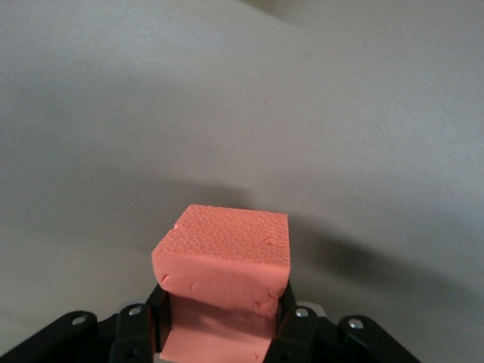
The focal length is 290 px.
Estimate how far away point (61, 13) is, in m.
0.21
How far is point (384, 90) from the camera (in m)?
0.20
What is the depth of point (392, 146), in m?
0.21
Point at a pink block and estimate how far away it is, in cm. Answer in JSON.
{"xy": [221, 264], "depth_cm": 12.7}
